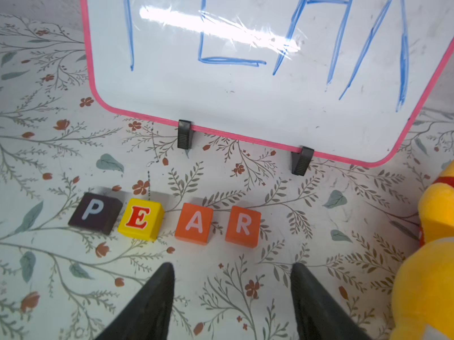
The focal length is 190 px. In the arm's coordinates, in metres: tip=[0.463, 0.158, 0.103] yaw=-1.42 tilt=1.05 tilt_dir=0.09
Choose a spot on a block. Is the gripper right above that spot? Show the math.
Block: pixel (94, 216)
Where the gripper would land: (223, 288)
Gap right in the picture ≈ -0.117 m
Gap up in the picture ≈ 0.049 m
Picture right, in the arm's axes = (cos(yaw), sin(yaw)) = (cos(-1.42), sin(-1.42)) = (0.150, -0.989)
Picture up, in the arm's axes = (-sin(yaw), cos(yaw)) = (0.989, 0.150)
Move = gap right × picture right + gap up × picture up = -0.117 × (0.150, -0.989) + 0.049 × (0.989, 0.150) = (0.031, 0.123) m
Goal = tip + move = (0.463, 0.158) + (0.031, 0.123) = (0.494, 0.281) m
Length of the move = √(0.031² + 0.123²) = 0.127 m
Lined up (within 0.02 m)? 0.127 ≥ 0.02, so no
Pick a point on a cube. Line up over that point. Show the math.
Cube: pixel (196, 216)
Where the gripper would land: (223, 288)
Gap right in the picture ≈ -0.028 m
Gap up in the picture ≈ 0.054 m
Picture right, in the arm's axes = (cos(yaw), sin(yaw)) = (cos(-1.42), sin(-1.42)) = (0.150, -0.989)
Picture up, in the arm's axes = (-sin(yaw), cos(yaw)) = (0.989, 0.150)
Move = gap right × picture right + gap up × picture up = -0.028 × (0.150, -0.989) + 0.054 × (0.989, 0.150) = (0.049, 0.036) m
Goal = tip + move = (0.463, 0.158) + (0.049, 0.036) = (0.512, 0.194) m
Length of the move = √(0.049² + 0.036²) = 0.061 m
Lined up to begin with (within 0.02 m)? 0.061 ≥ 0.02, so no
